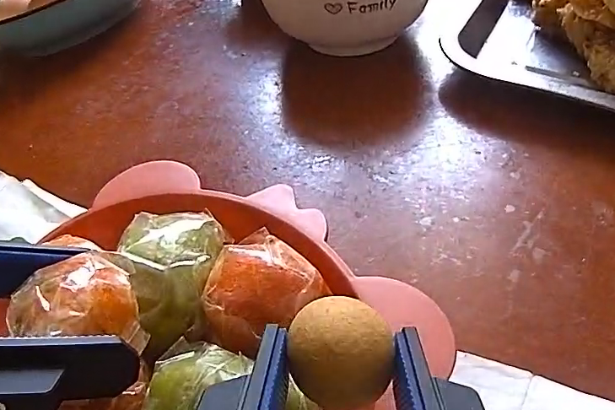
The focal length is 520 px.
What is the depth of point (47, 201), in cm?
24.0
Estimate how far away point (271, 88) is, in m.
0.29
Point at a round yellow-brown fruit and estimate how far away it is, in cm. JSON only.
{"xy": [342, 350], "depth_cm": 10.9}
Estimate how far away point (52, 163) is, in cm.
27.2
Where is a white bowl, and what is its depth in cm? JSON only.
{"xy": [356, 18], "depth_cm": 26.5}
